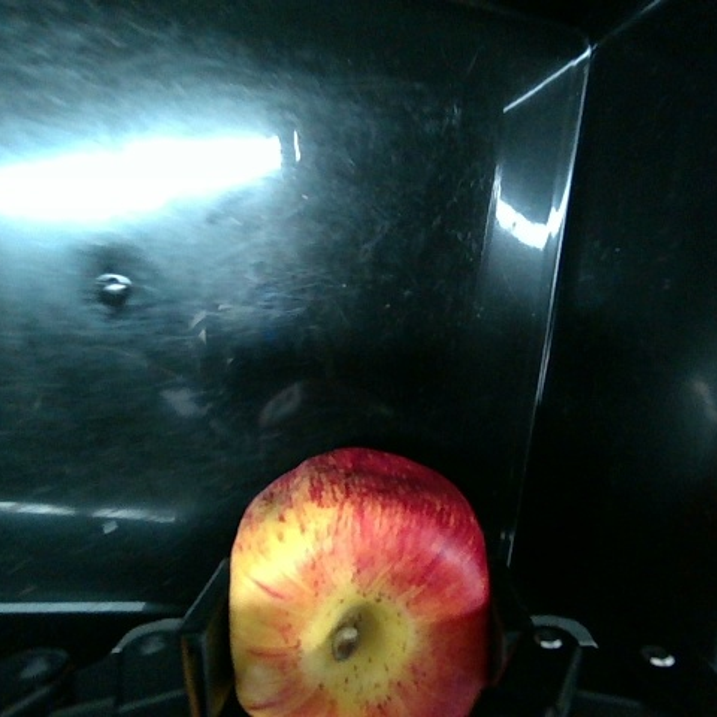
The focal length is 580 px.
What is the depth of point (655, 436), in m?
0.16
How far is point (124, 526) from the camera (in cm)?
19.6
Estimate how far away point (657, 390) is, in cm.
15.9
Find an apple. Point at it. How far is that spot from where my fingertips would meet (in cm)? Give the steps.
Where the fingertips would meet: at (365, 583), depth ≈ 16.4 cm
Apple: at (359, 590), depth ≈ 12.2 cm
Ahead = object depth − fingertip depth = 12.2 − 16.4 = -4.2 cm
Right of the fingertips ≈ 0.1 cm
Down from the fingertips ≈ -1.5 cm
Straight-line distance = √(ahead² + right² + down²) = √((-4.2)² + 0.1² + (-1.5)²) = 4.5 cm
